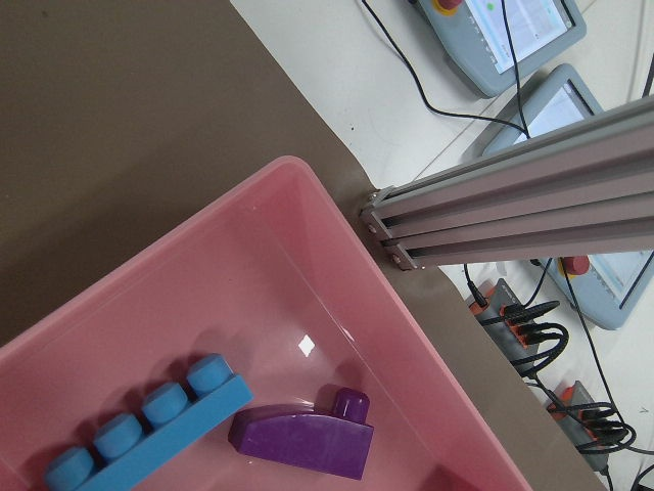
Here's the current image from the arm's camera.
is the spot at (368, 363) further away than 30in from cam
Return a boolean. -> False
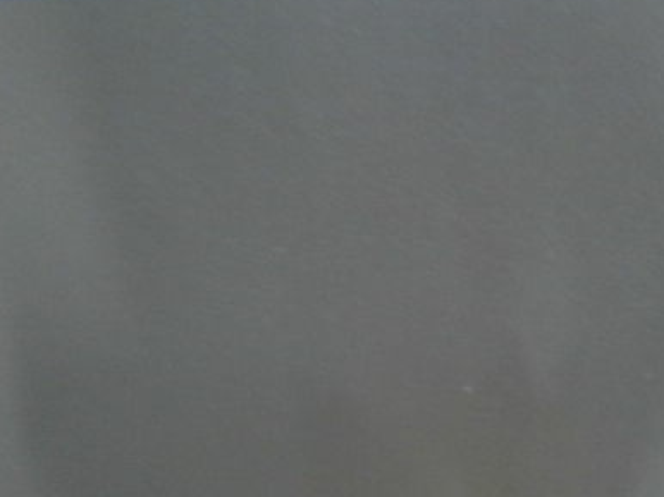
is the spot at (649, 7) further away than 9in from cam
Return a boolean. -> False
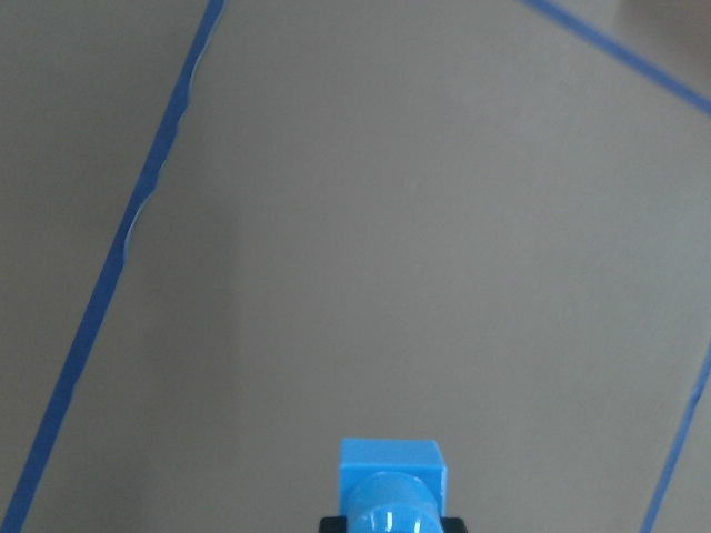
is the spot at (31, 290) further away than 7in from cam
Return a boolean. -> True
